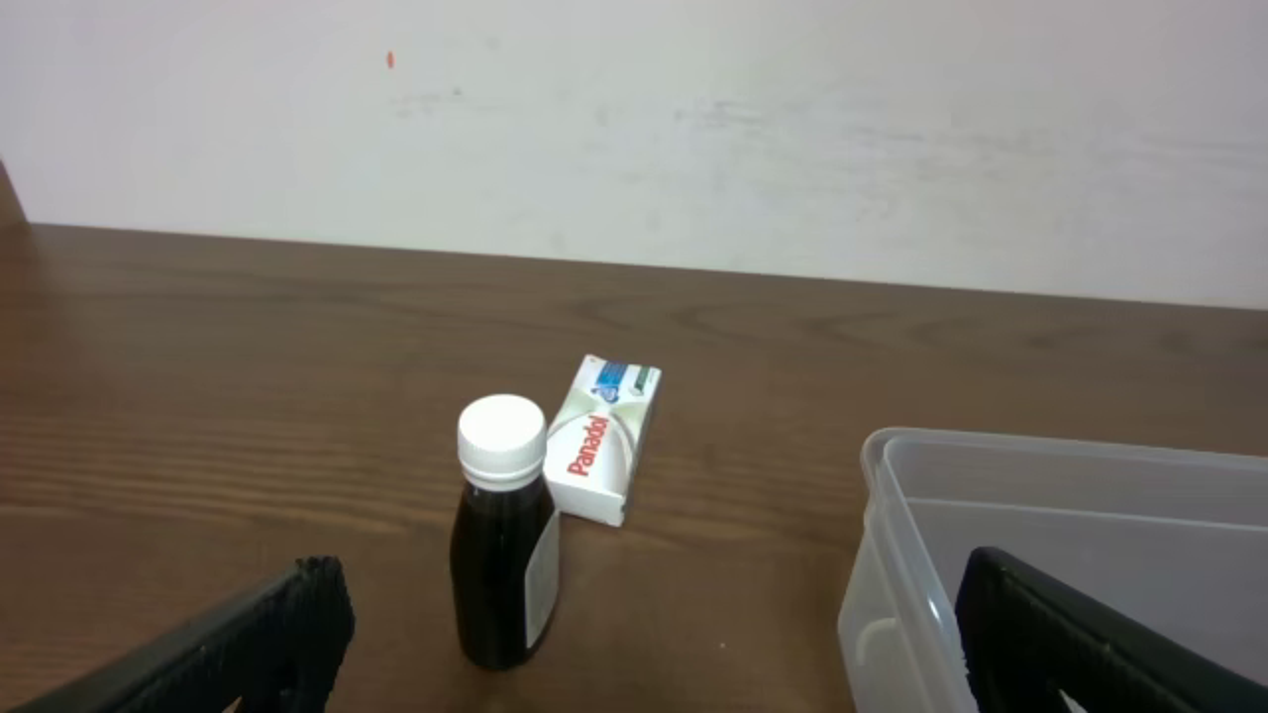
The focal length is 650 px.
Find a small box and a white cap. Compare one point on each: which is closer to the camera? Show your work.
Small box: pixel (605, 412), depth ≈ 36.7 cm
White cap: pixel (504, 418), depth ≈ 22.1 cm
Comparison: 22.1 < 36.7
Answer: white cap
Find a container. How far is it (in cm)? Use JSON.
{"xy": [1138, 521], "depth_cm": 26.6}
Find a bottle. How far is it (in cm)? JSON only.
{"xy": [504, 545], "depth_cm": 22.4}
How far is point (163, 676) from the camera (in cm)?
6.1
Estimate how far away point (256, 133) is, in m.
0.558
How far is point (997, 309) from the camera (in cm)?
60.2
